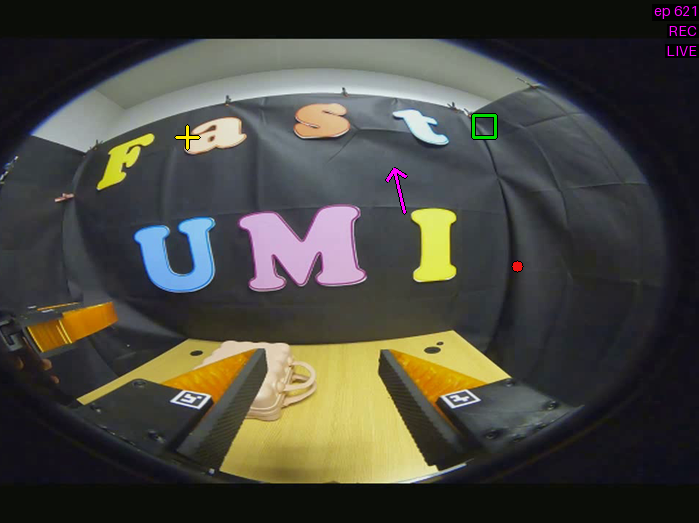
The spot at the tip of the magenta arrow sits 72.3 cm from the camera.
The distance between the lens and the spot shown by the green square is 77.2 cm.
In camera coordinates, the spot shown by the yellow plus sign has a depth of 58.4 cm.
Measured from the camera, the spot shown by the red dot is 77.6 cm away.
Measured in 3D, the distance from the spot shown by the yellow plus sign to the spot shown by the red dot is 141.5 cm.
